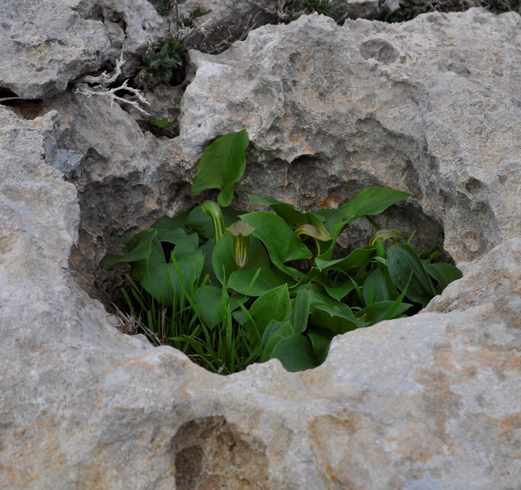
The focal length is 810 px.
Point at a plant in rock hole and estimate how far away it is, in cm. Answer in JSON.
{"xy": [269, 274], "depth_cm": 71.9}
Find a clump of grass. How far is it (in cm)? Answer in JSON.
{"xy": [190, 328], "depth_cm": 71.5}
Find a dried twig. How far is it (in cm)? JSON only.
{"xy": [110, 92], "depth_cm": 73.1}
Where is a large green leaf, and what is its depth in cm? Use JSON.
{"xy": [222, 166], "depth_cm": 77.3}
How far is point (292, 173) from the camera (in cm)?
81.0
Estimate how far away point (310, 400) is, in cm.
52.4
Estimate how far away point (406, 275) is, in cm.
70.8
